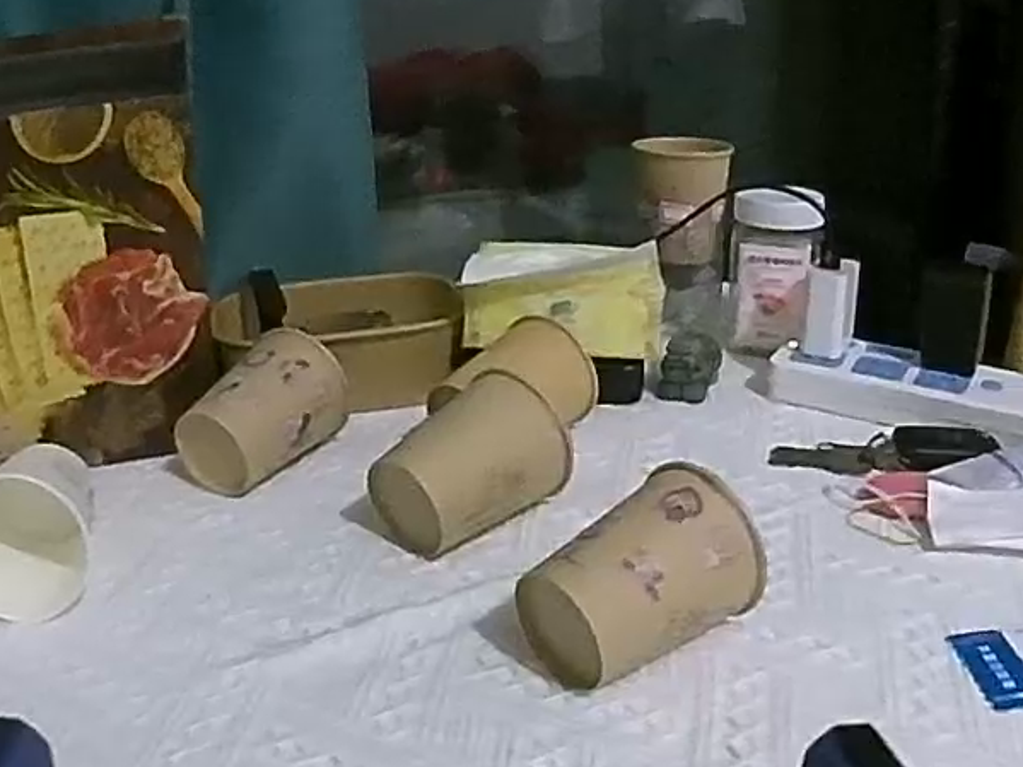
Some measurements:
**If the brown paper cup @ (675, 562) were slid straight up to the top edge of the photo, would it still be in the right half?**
yes

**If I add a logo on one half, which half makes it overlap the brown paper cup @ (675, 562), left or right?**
right

